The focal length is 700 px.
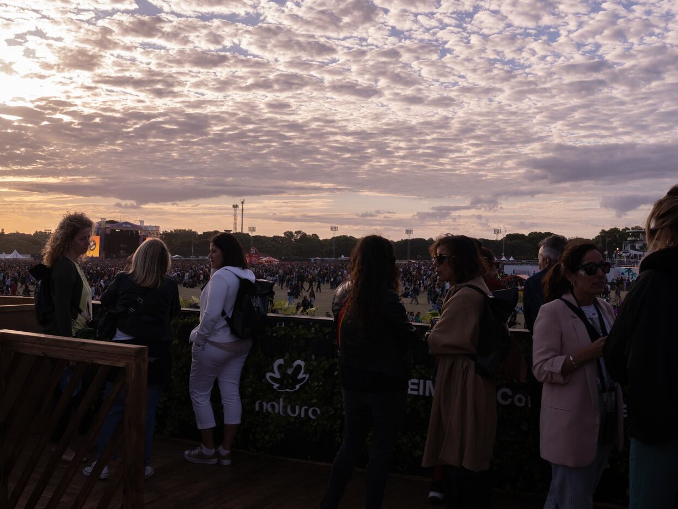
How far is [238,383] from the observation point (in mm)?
5529

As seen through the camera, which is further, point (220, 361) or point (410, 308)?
point (410, 308)

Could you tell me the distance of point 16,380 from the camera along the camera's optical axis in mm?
4136

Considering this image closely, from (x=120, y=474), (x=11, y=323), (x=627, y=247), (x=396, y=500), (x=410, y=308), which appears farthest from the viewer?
(x=627, y=247)

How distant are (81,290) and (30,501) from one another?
1.76m

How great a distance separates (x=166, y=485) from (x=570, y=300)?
3.18 meters

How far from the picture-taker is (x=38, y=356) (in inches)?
159

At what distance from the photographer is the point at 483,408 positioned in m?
3.67

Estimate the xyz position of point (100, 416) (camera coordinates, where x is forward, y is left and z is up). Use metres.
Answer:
(3.79, 1.30, -0.88)

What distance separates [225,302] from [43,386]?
4.64ft

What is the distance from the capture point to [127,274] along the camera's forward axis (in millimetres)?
4965

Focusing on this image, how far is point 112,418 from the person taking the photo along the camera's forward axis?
15.7ft

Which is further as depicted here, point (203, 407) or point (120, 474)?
point (203, 407)

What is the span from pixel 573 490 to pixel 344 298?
1555mm

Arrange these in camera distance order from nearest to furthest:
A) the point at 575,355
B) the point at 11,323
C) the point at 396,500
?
the point at 575,355
the point at 396,500
the point at 11,323

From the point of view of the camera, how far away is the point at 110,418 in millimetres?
4834

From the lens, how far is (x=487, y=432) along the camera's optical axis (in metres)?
3.65

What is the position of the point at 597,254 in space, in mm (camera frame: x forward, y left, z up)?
(3371, -1243, 0)

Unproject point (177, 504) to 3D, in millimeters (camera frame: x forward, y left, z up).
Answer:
(4599, 1064, -1653)

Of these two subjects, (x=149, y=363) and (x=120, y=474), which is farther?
(x=149, y=363)

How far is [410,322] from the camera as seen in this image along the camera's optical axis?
4.07 m

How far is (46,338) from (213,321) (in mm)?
1466

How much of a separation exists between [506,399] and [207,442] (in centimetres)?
236
